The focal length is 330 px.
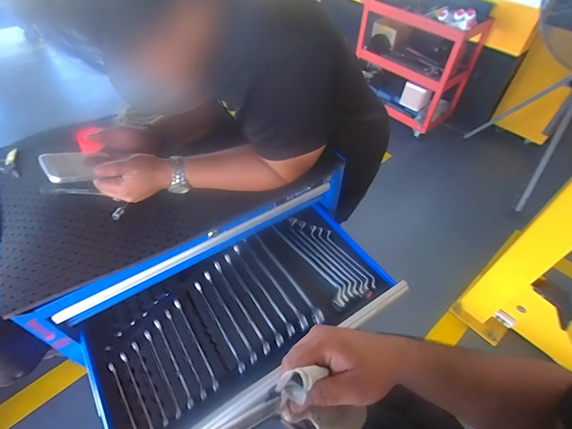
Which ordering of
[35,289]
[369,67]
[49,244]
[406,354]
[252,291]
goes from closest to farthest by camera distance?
[406,354] → [35,289] → [49,244] → [252,291] → [369,67]

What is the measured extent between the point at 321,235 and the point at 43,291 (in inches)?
22.17

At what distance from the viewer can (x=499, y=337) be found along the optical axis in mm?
1624

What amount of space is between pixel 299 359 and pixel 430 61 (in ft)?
8.383

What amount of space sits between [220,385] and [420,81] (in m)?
2.573

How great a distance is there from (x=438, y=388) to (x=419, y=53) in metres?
2.559

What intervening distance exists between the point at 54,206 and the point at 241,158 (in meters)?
0.373

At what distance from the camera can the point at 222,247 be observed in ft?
2.541

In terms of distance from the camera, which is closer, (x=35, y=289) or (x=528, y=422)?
(x=528, y=422)

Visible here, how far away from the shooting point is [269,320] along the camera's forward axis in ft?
2.215

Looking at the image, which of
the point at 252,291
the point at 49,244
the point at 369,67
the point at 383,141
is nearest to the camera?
the point at 49,244

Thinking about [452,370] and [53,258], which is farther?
[53,258]

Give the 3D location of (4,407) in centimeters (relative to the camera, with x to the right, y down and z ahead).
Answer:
(-109.1, 74.9, 127.7)

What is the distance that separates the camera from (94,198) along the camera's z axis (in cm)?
65.4

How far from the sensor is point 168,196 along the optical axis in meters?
0.669

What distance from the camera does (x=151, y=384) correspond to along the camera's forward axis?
0.596 metres

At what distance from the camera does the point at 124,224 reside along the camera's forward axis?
24.29 inches

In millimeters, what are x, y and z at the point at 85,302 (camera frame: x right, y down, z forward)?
(-365, 160, 599)

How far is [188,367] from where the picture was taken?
616 millimetres

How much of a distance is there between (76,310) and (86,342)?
3.48 inches

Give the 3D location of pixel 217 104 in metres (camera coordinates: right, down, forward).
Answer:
(-0.159, -0.254, 0.763)

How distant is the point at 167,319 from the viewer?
0.668m

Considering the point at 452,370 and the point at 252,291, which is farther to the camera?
the point at 252,291
